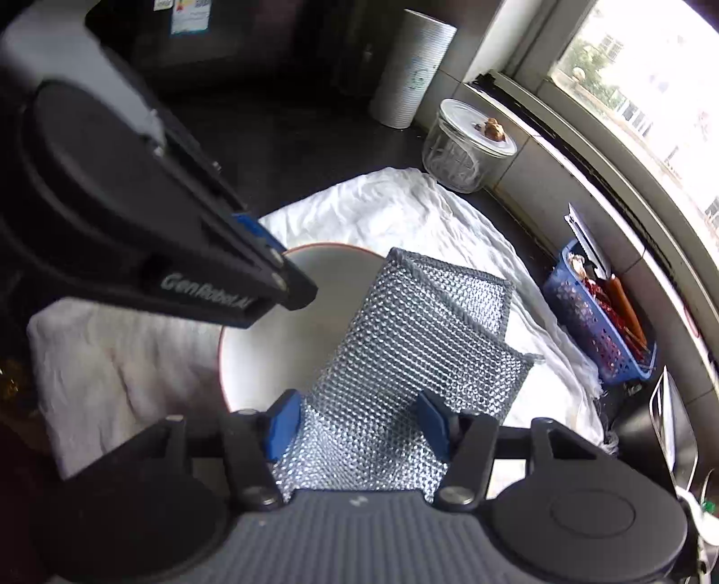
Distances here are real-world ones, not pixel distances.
Going straight from pixel (545, 102) to pixel (574, 527) covers 21 inches.
In this photo, of pixel (377, 503) and pixel (197, 132), the one closer to the camera is pixel (377, 503).
The vector from pixel (459, 154) to pixel (606, 163) has a length of 8 inches.
The estimated depth of pixel (543, 468) from the camera is 2 inches.
